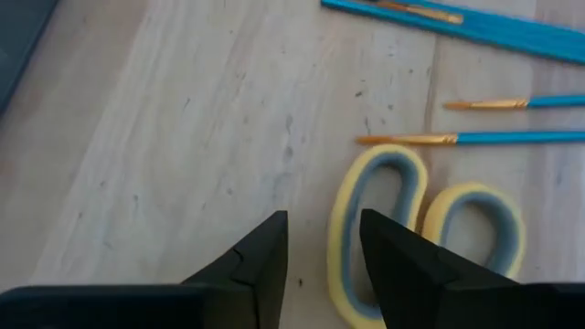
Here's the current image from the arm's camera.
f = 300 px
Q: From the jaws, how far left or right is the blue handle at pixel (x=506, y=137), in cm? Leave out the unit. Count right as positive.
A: 8.2
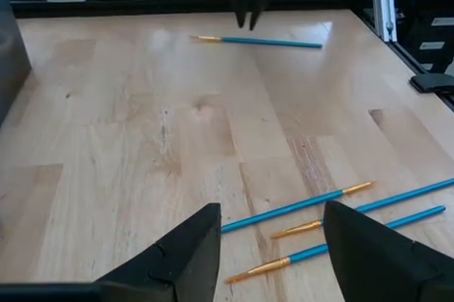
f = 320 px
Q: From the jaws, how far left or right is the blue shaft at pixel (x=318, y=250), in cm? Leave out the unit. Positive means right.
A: 4.1
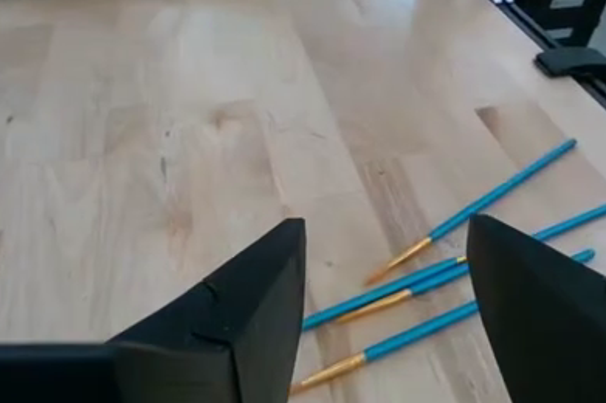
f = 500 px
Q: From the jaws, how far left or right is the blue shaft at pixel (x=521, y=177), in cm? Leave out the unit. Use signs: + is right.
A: 9.5
